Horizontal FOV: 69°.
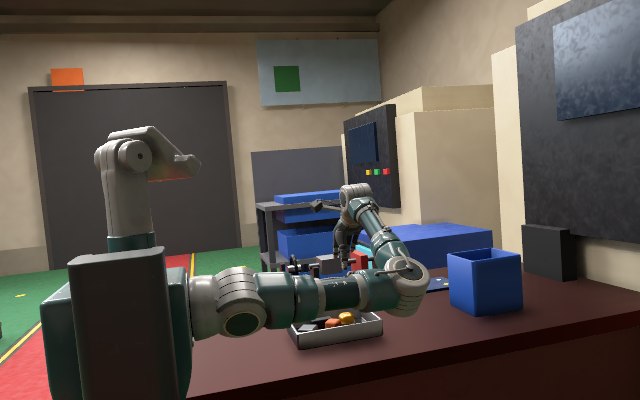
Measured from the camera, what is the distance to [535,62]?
6.123 feet

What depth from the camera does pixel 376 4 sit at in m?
8.983

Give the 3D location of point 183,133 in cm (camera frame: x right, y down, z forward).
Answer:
(-253.4, -123.5, 867.9)

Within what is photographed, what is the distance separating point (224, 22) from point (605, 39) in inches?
331.15

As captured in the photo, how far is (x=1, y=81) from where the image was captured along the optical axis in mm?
8028

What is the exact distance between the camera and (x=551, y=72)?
179.0cm

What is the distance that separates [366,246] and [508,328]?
1.509m

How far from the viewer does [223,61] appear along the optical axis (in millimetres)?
8955

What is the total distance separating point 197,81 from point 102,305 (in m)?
8.659

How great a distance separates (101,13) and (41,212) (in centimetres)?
367.9

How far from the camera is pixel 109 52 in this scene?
8.441 m

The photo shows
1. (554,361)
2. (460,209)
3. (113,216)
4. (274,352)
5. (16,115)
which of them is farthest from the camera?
(16,115)

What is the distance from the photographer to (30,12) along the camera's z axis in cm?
797.1

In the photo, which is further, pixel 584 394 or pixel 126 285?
pixel 584 394

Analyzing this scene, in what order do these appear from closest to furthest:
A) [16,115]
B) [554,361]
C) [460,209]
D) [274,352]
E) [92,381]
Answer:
[92,381] < [274,352] < [554,361] < [460,209] < [16,115]

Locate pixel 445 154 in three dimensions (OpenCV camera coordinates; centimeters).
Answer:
(84.2, -30.5, 313.8)

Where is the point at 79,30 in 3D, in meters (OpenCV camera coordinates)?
(-4.179, -2.945, 8.123)

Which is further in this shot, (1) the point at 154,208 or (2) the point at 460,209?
(1) the point at 154,208

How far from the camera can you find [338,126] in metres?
9.589

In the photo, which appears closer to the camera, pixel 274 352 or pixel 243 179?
pixel 274 352

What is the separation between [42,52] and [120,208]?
907.6cm

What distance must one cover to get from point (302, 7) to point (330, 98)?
1776mm

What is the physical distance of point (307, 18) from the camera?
30.627ft
